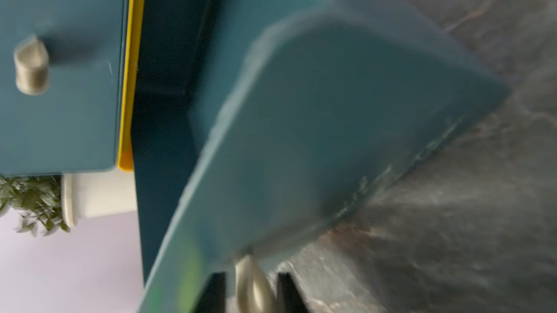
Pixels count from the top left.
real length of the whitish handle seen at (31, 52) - 2.5 cm
